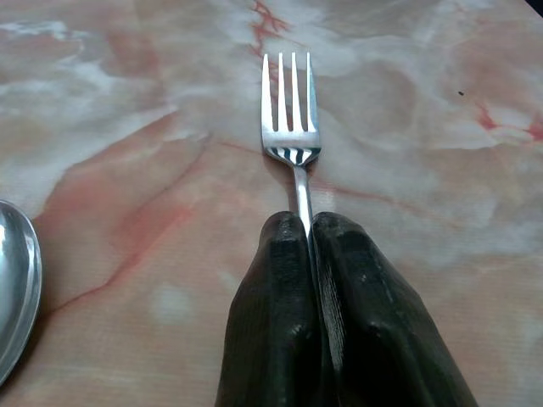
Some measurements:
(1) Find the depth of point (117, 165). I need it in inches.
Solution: 5.2 inches
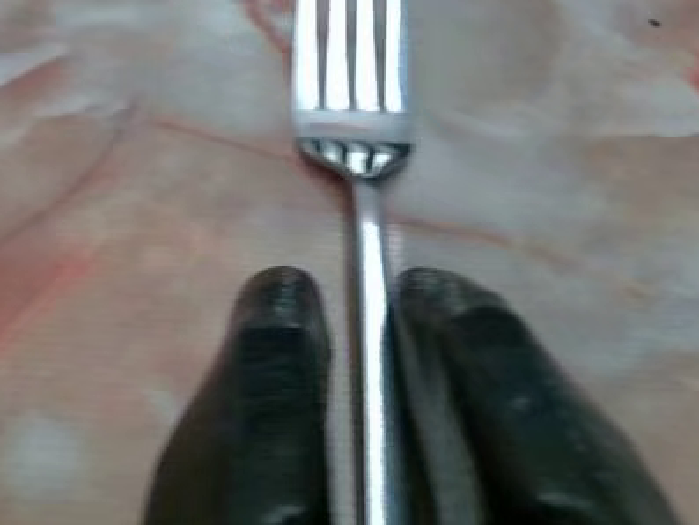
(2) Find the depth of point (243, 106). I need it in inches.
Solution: 5.6 inches
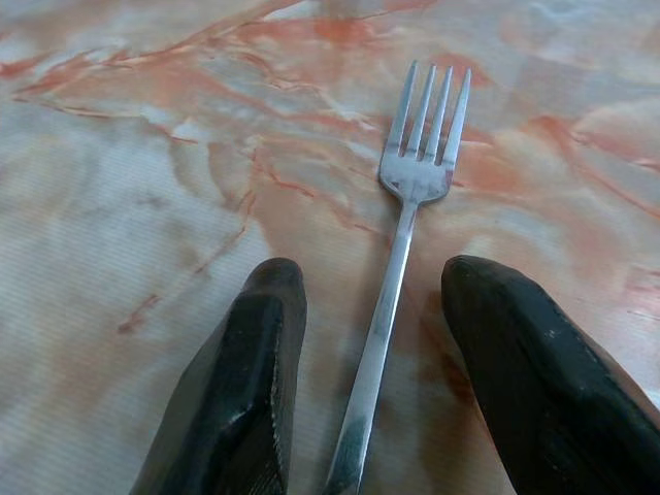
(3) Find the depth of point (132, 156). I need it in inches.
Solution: 5.4 inches
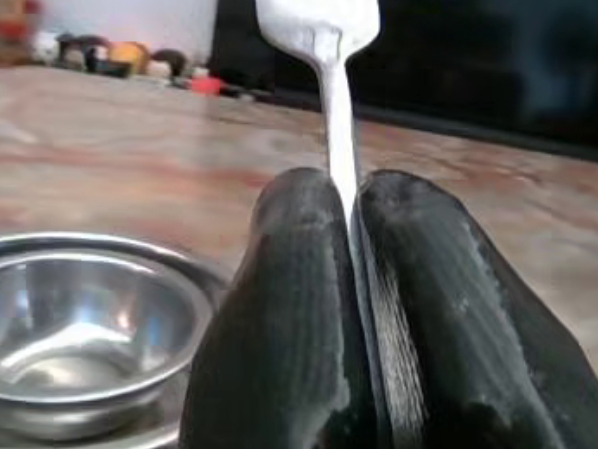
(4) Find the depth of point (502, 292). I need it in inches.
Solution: 2.7 inches
